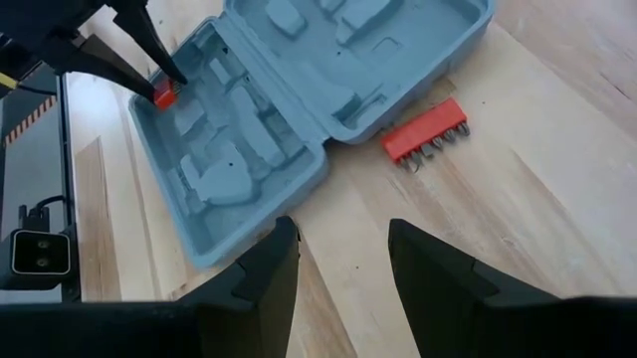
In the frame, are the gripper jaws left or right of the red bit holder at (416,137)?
left
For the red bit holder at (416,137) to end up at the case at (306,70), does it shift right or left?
left
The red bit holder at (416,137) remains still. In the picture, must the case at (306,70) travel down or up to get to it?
down
